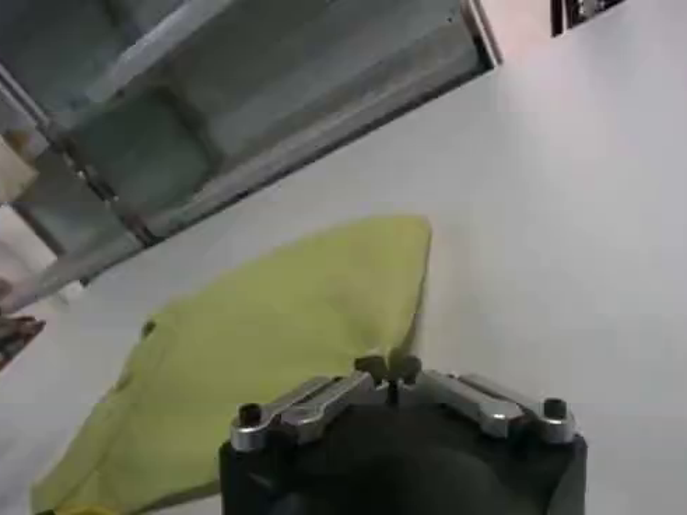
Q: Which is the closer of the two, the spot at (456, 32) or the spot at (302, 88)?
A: spot at (456, 32)
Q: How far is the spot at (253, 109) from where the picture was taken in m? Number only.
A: 1.50
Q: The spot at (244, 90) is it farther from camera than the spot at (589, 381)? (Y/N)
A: Y
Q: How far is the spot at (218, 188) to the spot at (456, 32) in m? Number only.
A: 0.73
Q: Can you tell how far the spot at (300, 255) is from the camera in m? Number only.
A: 0.42
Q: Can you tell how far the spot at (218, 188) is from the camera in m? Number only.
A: 1.28
